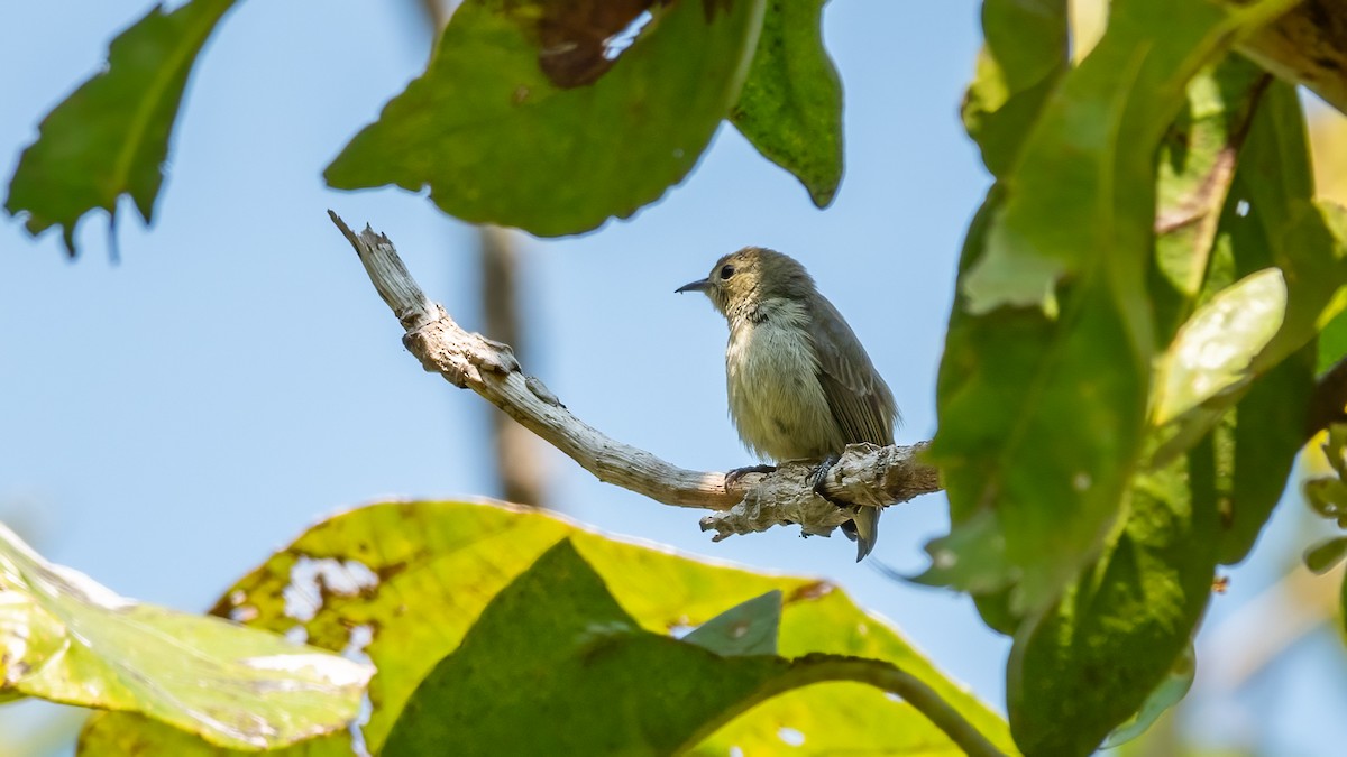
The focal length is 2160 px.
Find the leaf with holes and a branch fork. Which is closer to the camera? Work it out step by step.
Leaf with holes: at (479, 550), depth ≈ 48.0 cm
Branch fork: at (619, 458), depth ≈ 54.0 cm
Depths: 48.0 < 54.0
Closer: leaf with holes
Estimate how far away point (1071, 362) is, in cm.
29.9
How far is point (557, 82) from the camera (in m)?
0.379
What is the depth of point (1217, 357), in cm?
33.0
